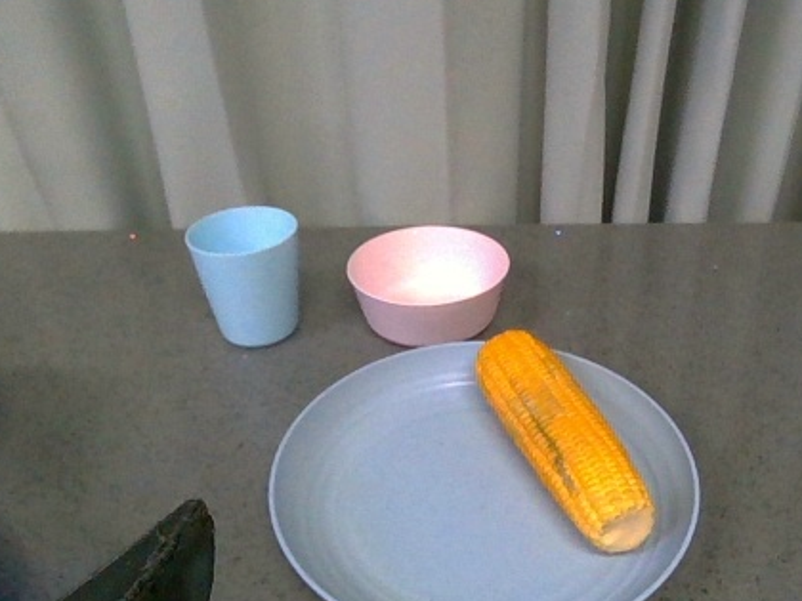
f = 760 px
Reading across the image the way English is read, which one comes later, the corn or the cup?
the corn

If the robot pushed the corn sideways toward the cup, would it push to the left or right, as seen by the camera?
left

